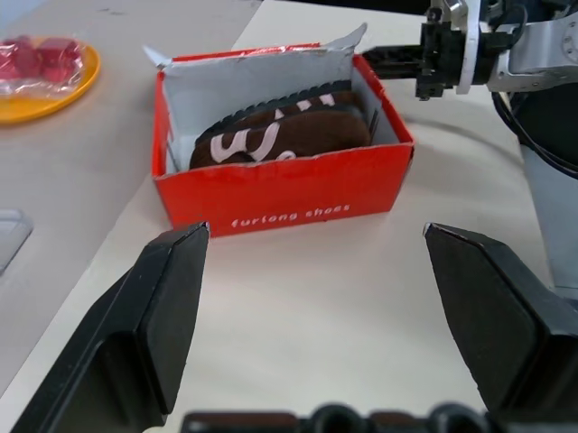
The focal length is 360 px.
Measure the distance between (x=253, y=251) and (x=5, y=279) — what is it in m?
0.187

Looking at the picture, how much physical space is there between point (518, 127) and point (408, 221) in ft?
0.540

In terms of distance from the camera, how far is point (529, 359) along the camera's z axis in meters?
0.061

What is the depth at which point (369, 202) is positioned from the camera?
0.947 ft

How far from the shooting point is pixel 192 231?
3.54 inches

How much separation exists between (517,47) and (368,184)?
0.166 m

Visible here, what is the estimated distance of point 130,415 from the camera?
0.206 feet

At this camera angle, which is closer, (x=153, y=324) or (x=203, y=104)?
(x=153, y=324)

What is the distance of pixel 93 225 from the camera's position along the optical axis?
0.967 ft

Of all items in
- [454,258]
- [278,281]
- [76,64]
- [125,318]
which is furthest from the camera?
[76,64]

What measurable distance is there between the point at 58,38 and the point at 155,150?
35.1 centimetres

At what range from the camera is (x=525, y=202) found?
319 mm

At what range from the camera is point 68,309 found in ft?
0.822

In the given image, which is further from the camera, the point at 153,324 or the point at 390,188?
the point at 390,188

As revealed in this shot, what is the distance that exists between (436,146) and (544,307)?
1.079ft

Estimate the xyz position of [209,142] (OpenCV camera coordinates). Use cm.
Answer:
(-6.6, -6.4, 29.9)

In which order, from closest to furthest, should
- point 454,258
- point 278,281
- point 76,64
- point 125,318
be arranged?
1. point 125,318
2. point 454,258
3. point 278,281
4. point 76,64

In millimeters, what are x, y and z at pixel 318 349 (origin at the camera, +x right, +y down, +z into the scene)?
(19, 85, 230)

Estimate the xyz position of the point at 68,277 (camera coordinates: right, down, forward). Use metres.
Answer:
(-0.166, 0.045, 0.266)

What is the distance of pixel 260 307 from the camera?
0.248 m

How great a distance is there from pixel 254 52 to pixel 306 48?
49 mm

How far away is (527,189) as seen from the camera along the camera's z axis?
0.329 metres
